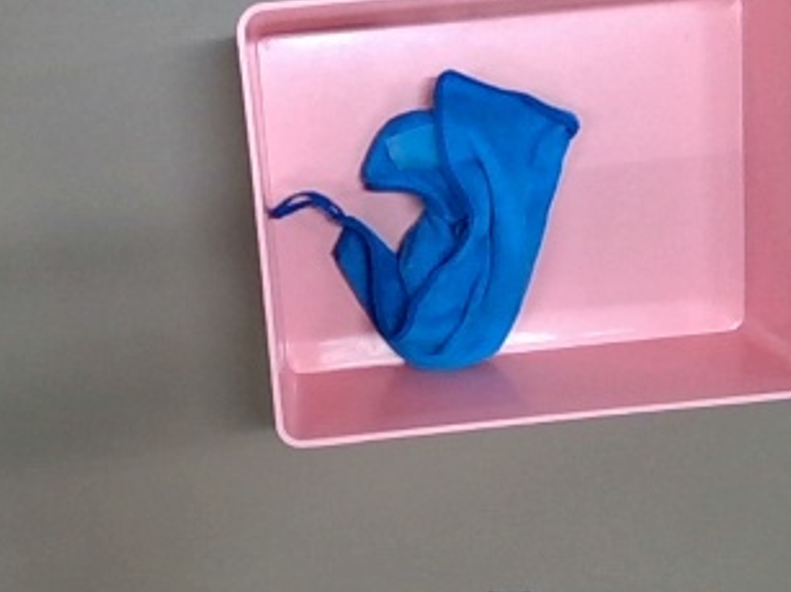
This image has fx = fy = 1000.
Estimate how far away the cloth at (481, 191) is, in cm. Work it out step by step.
Real size ≈ 17.0 cm
Edges: (362, 299), (568, 113)
Size in the image = √((568 - 362)² + (299 - 113)²) = 278 px
Depth = focal length × real size / size in the image = 1000 × 17.0 / 278 = 61.2 cm
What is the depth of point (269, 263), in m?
0.571
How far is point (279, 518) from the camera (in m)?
0.670
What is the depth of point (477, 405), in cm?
58.1
